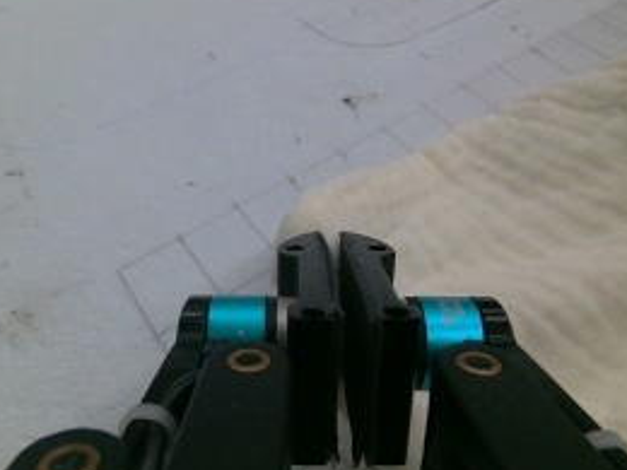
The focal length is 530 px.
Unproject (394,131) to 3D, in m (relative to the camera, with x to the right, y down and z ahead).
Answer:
(0.027, -0.035, 0.182)

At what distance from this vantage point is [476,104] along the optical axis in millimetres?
192

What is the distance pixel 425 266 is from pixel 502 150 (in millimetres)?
58

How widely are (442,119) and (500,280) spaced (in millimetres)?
81

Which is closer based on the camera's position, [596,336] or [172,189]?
[596,336]

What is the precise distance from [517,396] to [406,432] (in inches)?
0.88

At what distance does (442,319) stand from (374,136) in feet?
0.354

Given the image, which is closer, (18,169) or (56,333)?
(56,333)

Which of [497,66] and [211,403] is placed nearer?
[211,403]

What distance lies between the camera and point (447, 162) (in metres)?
0.164

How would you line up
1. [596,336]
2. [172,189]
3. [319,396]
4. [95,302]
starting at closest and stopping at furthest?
[319,396]
[596,336]
[95,302]
[172,189]

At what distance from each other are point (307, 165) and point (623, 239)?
90mm

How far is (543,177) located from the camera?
0.155 metres

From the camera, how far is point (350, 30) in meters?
0.217

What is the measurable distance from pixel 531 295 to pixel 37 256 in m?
0.129

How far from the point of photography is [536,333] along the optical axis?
11.0cm

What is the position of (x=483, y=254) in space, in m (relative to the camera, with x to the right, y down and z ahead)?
(0.043, 0.005, 0.135)

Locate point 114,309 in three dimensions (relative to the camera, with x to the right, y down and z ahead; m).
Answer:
(-0.053, 0.020, 0.135)

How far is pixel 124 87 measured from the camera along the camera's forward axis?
0.189m

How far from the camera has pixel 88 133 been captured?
17.4 centimetres

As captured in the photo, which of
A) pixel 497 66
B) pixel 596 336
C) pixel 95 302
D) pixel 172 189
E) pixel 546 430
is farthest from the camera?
pixel 497 66

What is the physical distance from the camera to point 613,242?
0.436ft

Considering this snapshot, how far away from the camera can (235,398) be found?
62 mm
